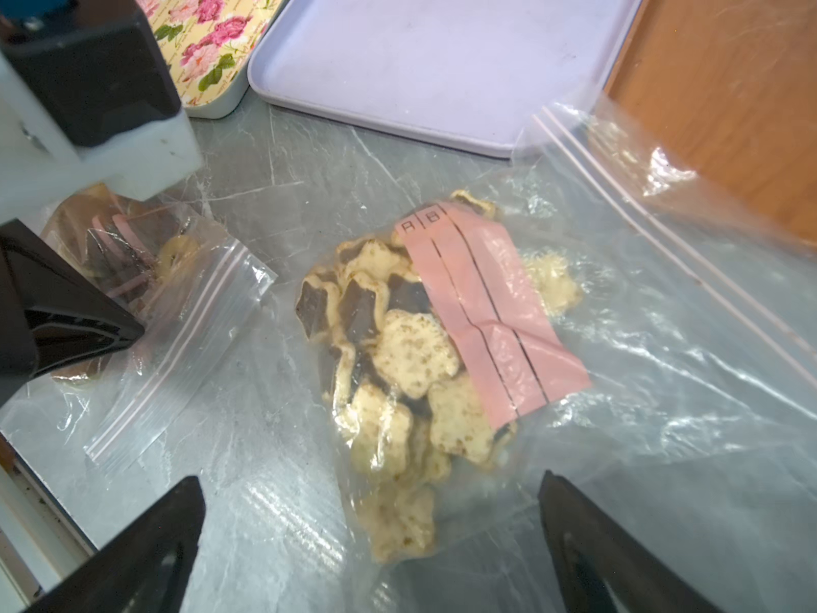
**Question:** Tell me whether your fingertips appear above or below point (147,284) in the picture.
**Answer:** The fingertips appear below point (147,284) in the picture.

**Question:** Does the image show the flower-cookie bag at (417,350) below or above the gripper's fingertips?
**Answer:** The flower-cookie bag at (417,350) appears above the gripper's fingertips in the image.

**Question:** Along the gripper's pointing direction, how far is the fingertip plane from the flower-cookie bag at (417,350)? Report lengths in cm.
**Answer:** Approximately 4.2 cm.

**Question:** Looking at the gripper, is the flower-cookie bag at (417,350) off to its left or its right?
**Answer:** Should be right.

